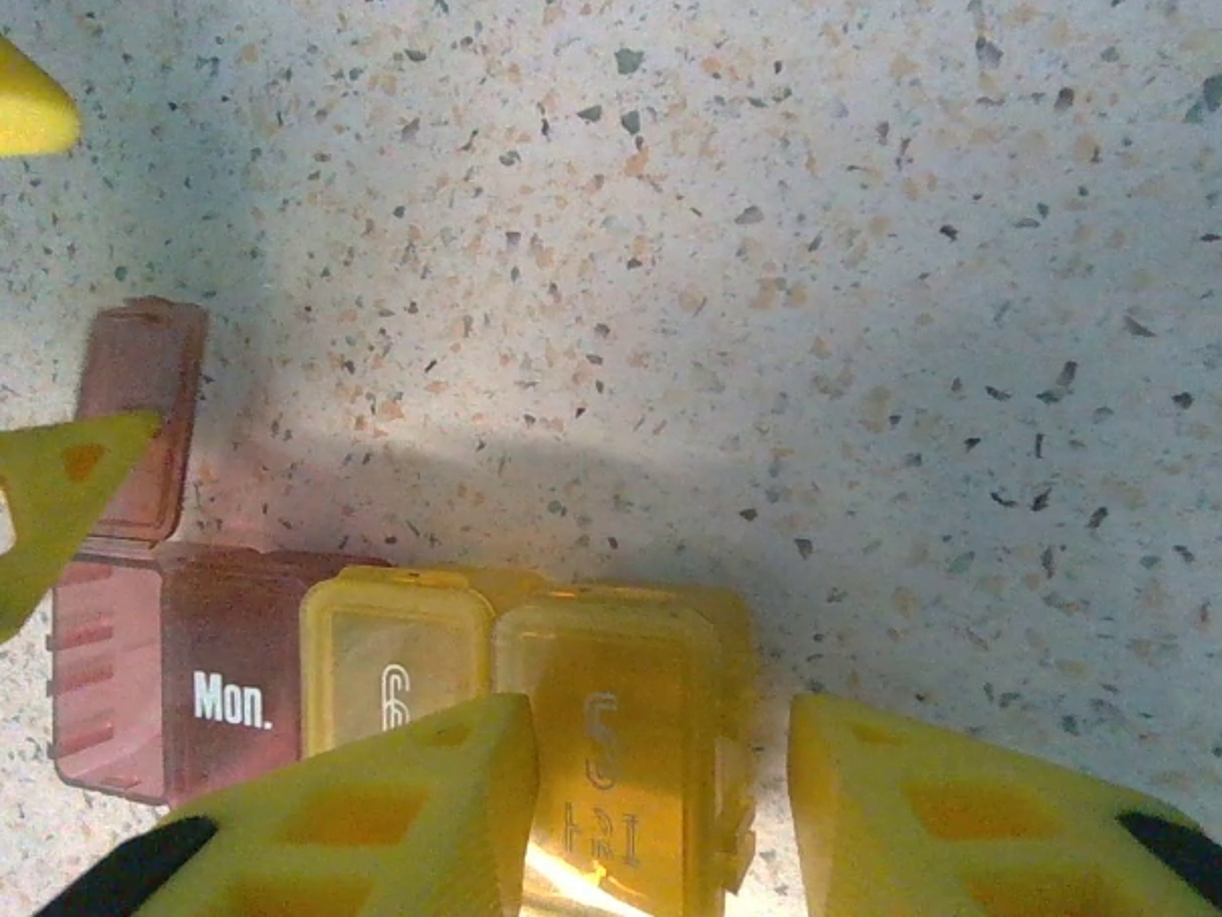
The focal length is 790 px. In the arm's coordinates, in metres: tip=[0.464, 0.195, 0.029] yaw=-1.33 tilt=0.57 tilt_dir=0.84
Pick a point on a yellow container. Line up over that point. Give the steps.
Yellow container: at (617, 726)
Spot straight below the gripper: (661, 734)
Gap right in the picture: about -0.005 m
Gap up in the picture: about 0.002 m
Picture right, in the arm's axes = (cos(yaw), sin(yaw)) = (cos(-1.33), sin(-1.33)) = (0.238, -0.971)
Picture up, in the arm's axes = (-sin(yaw), cos(yaw)) = (0.971, 0.238)
Move = gap right * picture right + gap up * picture up = -0.005 * (0.238, -0.971) + 0.002 * (0.971, 0.238) = (0.001, 0.005) m
Goal = tip + move = (0.464, 0.195) + (0.001, 0.005) = (0.465, 0.200) m
Distance to move = sqrt(0.001^2 + 0.005^2) = 0.005 m
Already lined up (within 0.02 m)? 0.005 < 0.02, so yes
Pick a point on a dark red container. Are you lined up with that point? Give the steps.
Dark red container: at (178, 699)
Spot straight below the gripper: (661, 734)
Gap right in the picture: about -0.077 m
Gap up in the picture: about -0.004 m
Picture right, in the arm's axes = (cos(yaw), sin(yaw)) = (cos(-1.33), sin(-1.33)) = (0.238, -0.971)
Picture up, in the arm's axes = (-sin(yaw), cos(yaw)) = (0.971, 0.238)
Move = gap right * picture right + gap up * picture up = -0.077 * (0.238, -0.971) + (-0.004) * (0.971, 0.238) = (-0.022, 0.074) m
Goal = tip + move = (0.464, 0.195) + (-0.022, 0.074) = (0.442, 0.269) m
Distance to move = sqrt((-0.022)^2 + 0.074^2) = 0.077 m
Lined up (within 0.02 m)? 0.077 >= 0.02, so no
